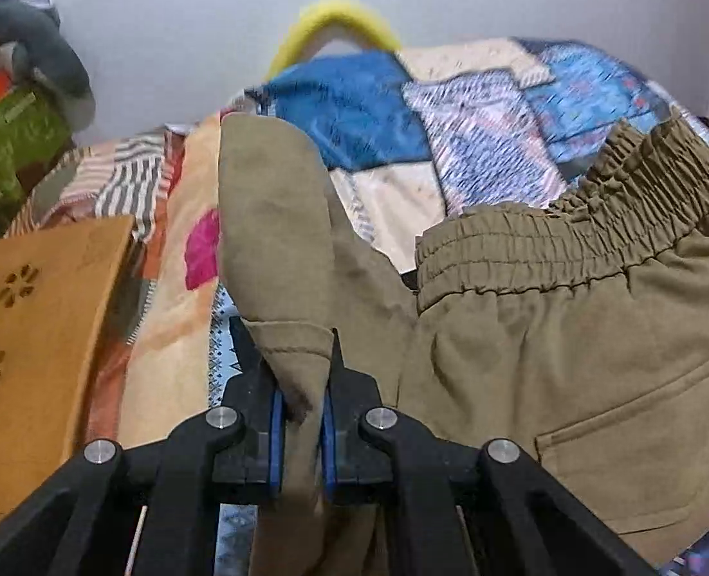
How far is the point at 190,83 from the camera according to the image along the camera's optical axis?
42.94 inches

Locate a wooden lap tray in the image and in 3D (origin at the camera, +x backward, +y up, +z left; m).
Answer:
(2, 368), at (-0.299, -0.104, 0.376)

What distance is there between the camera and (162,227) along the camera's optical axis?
20.62 inches

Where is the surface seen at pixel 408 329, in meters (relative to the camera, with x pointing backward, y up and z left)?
(-0.150, -0.016, -0.021)

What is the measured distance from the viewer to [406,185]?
41.0 cm

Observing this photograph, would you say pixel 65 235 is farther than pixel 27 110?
No

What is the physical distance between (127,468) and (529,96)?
55.7 centimetres

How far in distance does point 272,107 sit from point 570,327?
1.513ft

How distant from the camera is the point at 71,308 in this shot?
0.36 metres

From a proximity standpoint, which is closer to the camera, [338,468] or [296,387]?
[338,468]

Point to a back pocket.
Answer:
(652,438)

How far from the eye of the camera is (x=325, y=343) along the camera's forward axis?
0.10 m

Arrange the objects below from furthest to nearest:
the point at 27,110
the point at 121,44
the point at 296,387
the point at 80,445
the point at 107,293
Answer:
the point at 121,44 → the point at 27,110 → the point at 107,293 → the point at 80,445 → the point at 296,387

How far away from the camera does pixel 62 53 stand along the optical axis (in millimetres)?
817

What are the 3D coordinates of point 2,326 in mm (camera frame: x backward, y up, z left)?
(-334, -62, 415)

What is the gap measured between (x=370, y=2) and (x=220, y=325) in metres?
1.14

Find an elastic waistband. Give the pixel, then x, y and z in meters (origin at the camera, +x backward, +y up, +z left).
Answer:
(601, 220), at (-0.167, 0.029, -0.124)

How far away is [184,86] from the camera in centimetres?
109.1

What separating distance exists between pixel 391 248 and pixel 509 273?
234 millimetres

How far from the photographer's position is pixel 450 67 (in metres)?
0.47
